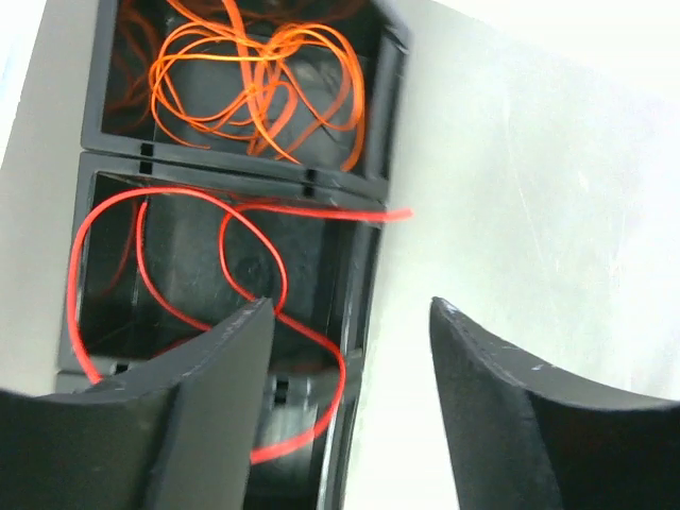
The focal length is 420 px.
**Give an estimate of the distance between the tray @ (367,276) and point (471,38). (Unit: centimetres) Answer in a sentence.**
The distance of the tray @ (367,276) from point (471,38) is about 20.5 centimetres.

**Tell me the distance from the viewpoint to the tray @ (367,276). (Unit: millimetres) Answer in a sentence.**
The tray @ (367,276) sits 286 millimetres from the camera.

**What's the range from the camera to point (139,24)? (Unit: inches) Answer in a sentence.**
Seen from the camera, point (139,24) lies at a depth of 9.7 inches.

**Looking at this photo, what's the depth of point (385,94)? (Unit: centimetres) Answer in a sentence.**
The distance from the camera to point (385,94) is 27.5 centimetres.

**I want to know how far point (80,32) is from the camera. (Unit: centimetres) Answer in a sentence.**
The distance between the lens and point (80,32) is 28.9 centimetres.

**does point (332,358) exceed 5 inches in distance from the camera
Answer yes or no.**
Yes

